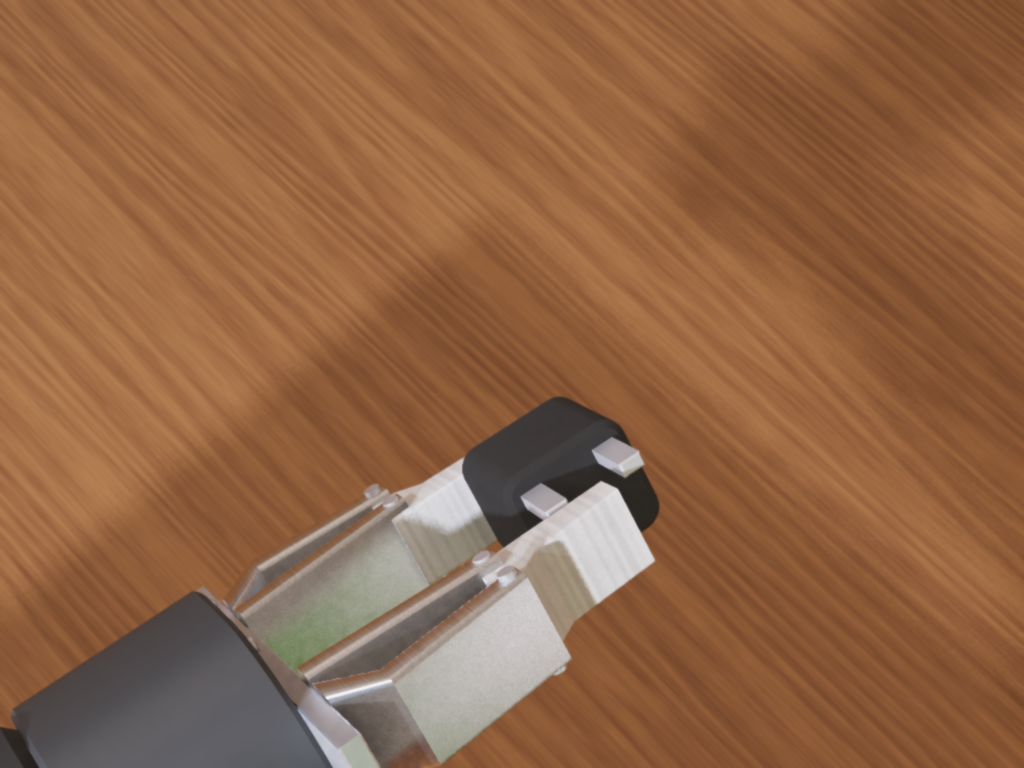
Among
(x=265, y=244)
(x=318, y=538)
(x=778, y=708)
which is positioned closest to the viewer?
(x=318, y=538)

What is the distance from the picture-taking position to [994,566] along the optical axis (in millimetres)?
1543

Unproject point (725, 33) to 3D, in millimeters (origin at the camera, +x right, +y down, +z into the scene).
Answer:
(177, -291, 1755)

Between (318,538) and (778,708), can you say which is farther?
(778,708)

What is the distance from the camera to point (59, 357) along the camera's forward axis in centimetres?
163.0

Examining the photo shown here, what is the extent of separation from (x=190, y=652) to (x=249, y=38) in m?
1.32

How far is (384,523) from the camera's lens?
22.02 inches

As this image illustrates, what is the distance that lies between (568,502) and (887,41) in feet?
4.22

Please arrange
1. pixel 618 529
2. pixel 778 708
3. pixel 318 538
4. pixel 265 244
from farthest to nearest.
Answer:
pixel 265 244 > pixel 778 708 > pixel 318 538 > pixel 618 529

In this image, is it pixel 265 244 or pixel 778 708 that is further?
pixel 265 244

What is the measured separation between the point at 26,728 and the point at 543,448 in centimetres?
14.4

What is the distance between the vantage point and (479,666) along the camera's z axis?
1.591 feet

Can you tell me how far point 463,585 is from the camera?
0.50 m

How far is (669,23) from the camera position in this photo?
5.775ft

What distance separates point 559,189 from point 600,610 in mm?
357

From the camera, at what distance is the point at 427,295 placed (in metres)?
1.65

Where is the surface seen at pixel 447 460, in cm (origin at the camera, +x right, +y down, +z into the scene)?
(-4.8, 5.7, 158.7)

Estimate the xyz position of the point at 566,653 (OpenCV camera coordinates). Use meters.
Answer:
(0.013, 0.063, 0.497)

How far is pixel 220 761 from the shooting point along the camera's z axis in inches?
18.98

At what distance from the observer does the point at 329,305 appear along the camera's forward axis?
1.65 meters

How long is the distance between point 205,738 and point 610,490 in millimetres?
113
